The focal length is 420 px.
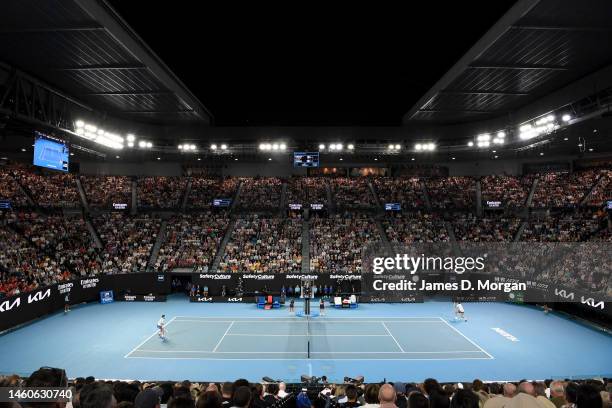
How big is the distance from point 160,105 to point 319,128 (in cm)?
1717

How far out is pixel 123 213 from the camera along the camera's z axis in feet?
140

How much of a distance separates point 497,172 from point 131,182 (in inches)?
1627

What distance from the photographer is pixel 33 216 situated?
36281 millimetres

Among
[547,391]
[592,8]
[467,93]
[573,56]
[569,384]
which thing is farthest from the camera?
[467,93]

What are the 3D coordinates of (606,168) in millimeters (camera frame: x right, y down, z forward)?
(29666, -3505, 41188)

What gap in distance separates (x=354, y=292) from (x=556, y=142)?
71.8ft

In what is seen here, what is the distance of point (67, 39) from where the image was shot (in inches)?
806

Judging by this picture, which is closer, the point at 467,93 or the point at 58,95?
the point at 58,95

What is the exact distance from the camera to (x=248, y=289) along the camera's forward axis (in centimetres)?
3356

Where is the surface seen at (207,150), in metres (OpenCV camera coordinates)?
(-9.38, -5.10, 39.75)

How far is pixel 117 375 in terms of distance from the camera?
16438 millimetres

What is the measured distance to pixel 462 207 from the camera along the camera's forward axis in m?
44.2

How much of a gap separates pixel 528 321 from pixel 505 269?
809 centimetres

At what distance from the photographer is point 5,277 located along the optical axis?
26188 mm

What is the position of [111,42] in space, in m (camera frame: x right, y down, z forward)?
(-9.72, -8.07, 20.86)

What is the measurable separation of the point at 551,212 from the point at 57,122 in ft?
138

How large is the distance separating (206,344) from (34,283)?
13697 millimetres

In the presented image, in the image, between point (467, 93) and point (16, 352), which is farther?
point (467, 93)

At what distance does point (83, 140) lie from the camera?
2677cm

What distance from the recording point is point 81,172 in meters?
47.4

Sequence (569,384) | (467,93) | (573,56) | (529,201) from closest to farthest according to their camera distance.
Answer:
(569,384)
(573,56)
(467,93)
(529,201)
